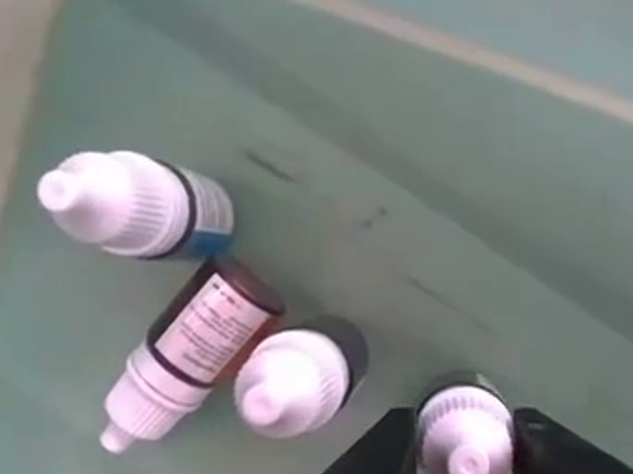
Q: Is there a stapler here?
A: No, there's no stapler.
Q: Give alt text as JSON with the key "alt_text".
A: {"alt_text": "Four small white-capped dropper bottles on a green surface, with one between dark gripper fingers"}
Q: How far would my fingertips travel in a straight line to get to the small white-capped food coloring bottle seen at x=462, y=433?
A: 0.4 in
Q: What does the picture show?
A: Small bottles with white pointed caps sit or lie on a scuffed green surface, with a dark gripper at the bottom edge.
